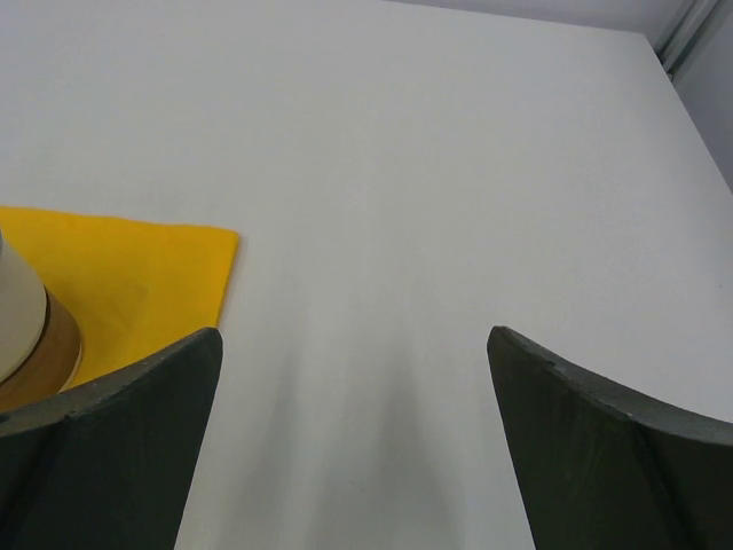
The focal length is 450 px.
**Question:** Determine whether the spot at pixel (567, 332) is positioned at a distance of less than 120 millimetres from the camera.
**Answer:** Nope.

**Question:** Depth reading at the spot at pixel (572, 195) in mm? Leave out the unit.
**Answer:** 314

**Question:** Report the depth value at the spot at pixel (448, 246). Answer in mm. Leave out the unit.
**Answer:** 278

**Question:** Say which is nearer to the lens: the spot at pixel (241, 214) or the spot at pixel (239, 53).
**Answer:** spot at pixel (241, 214)

**Question:** Quick one: depth of the spot at pixel (591, 416) in mm? Leave out the unit.
**Answer:** 87

**Question:** Tell me how far into the scene the spot at pixel (245, 288) sits, measured from the camera. Answer in mm. Leave out the unit.
**Answer:** 248

